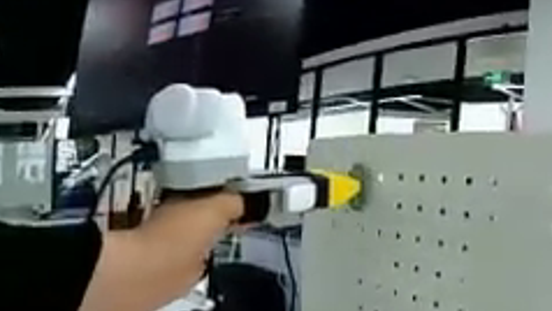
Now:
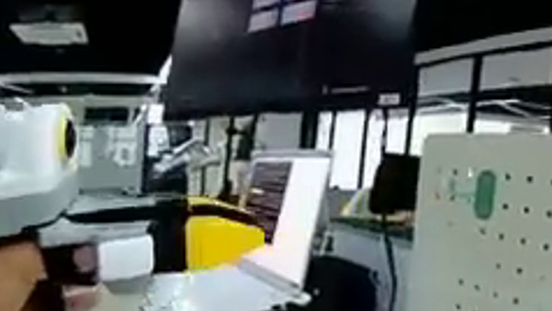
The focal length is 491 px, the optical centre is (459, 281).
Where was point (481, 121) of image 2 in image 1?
[384, 119]
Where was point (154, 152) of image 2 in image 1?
[62, 167]
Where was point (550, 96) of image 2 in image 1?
[452, 90]
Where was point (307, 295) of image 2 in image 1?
[211, 302]
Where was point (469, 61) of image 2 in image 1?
[370, 59]
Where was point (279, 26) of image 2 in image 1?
[176, 38]
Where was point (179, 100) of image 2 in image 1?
[85, 115]
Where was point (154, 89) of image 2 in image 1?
[62, 102]
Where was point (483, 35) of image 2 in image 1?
[383, 33]
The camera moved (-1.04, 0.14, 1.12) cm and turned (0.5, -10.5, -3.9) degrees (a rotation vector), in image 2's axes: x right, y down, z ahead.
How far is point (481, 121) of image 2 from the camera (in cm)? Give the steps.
In image 1: (384, 119)
Lens distortion: too large to triangulate
Depth by eye ≈ 468.1 cm
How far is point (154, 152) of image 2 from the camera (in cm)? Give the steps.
In image 1: (62, 167)
Lens distortion: too large to triangulate
Depth by eye ≈ 430.9 cm
